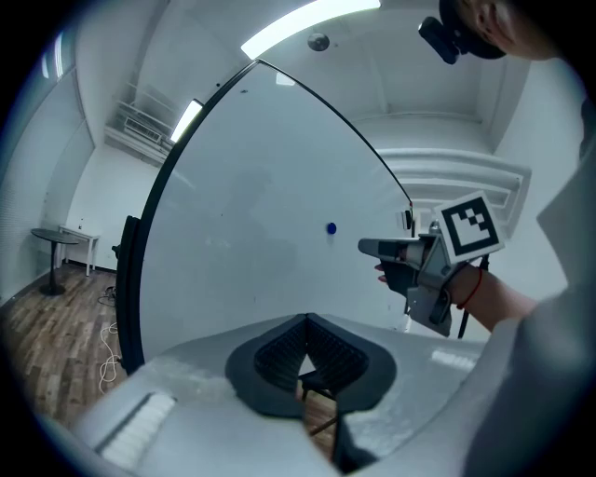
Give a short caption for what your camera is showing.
Hand-held gripper facing a whiteboard
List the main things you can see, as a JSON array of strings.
["whiteboard", "blue round magnet", "black gripper fingers", "second hand-held gripper", "black and white square marker", "person", "round table", "white table", "white cable", "ceiling lights", "wood-look floor"]
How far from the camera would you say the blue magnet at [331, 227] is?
approximately 36.2 cm
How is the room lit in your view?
The room is brightly lit by white ceiling lights.
